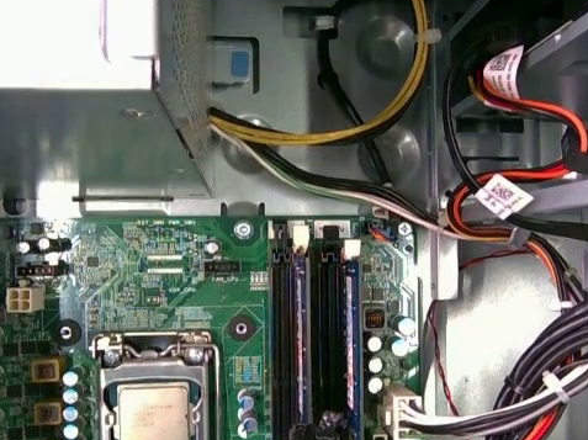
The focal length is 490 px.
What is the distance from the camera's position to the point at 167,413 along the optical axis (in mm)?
201

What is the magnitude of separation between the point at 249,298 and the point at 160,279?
0.130 feet

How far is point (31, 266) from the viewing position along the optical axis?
197 mm

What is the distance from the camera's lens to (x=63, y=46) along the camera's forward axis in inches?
2.91

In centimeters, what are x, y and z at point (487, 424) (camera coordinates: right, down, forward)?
(7.0, 7.4, 17.2)

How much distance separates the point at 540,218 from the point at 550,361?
0.05m

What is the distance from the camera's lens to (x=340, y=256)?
0.675ft

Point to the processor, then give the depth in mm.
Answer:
(153,423), 200 mm

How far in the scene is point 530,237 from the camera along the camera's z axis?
201 millimetres

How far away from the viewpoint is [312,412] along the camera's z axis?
205mm

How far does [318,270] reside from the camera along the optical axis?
208 millimetres

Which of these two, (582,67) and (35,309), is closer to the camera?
(582,67)

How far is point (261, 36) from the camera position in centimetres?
23.3

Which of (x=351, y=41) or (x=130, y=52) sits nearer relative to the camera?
(x=130, y=52)

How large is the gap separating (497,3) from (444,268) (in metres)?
0.11

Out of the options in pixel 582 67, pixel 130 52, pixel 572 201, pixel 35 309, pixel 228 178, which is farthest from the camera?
pixel 228 178

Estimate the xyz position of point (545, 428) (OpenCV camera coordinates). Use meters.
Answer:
(0.089, 0.074, 0.168)

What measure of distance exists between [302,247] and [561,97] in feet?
0.41

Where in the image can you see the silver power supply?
(28, 26)
